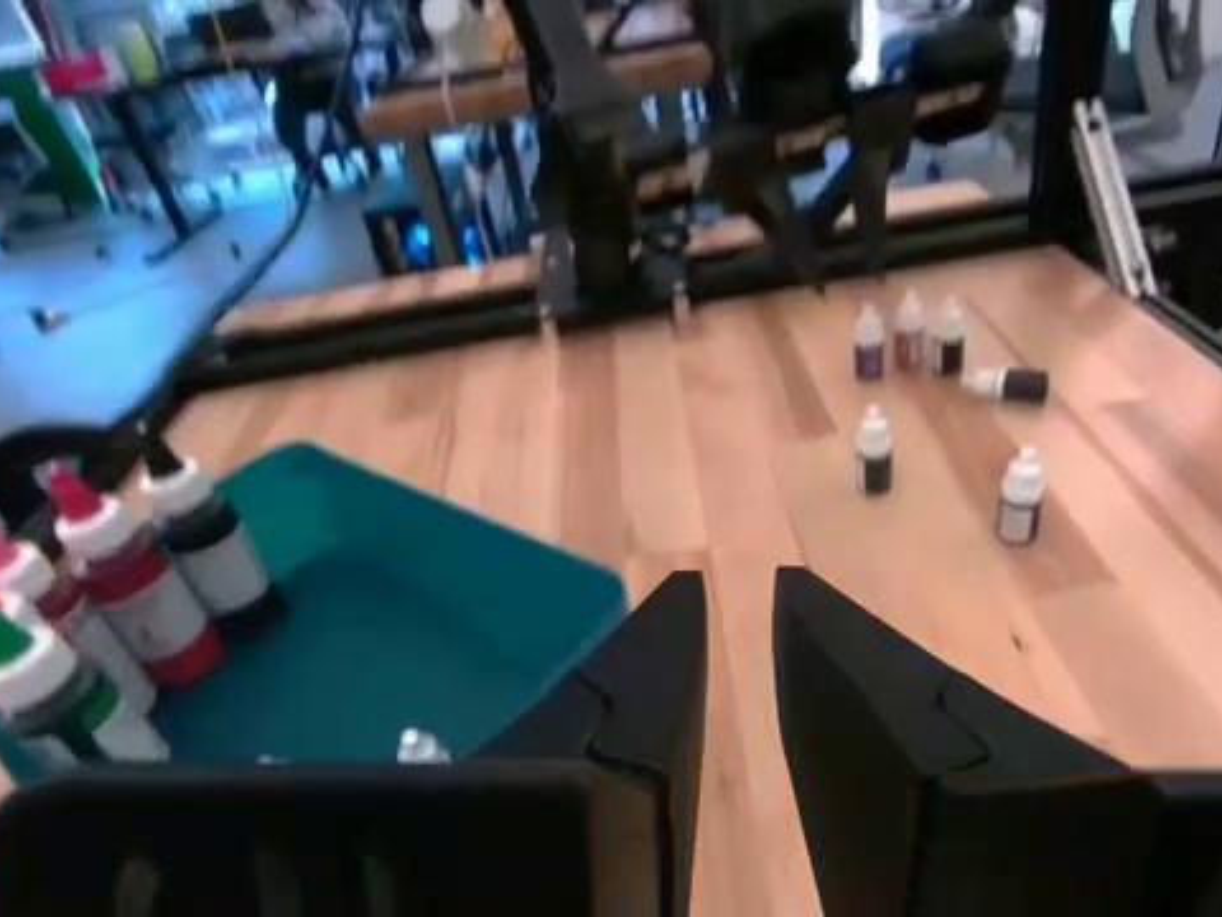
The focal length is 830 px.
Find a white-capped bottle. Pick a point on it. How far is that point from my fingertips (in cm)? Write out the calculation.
Where the fingertips would meet: at (743, 610), depth ≈ 11.0 cm
White-capped bottle: at (1027, 475), depth ≈ 37.4 cm
Forward = object depth − fingertip depth = 37.4 − 11.0 = 26.4 cm
Right of the fingertips ≈ 15.3 cm
Down from the fingertips ≈ -1.5 cm
Total distance = √(forward² + right² + down²) = √(26.4² + 15.3² + (-1.5)²) = 30.5 cm
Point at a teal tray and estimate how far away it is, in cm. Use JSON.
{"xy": [449, 612], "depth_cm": 41.5}
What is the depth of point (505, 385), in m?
0.612
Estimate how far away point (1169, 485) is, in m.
0.410
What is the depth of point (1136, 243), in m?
0.588
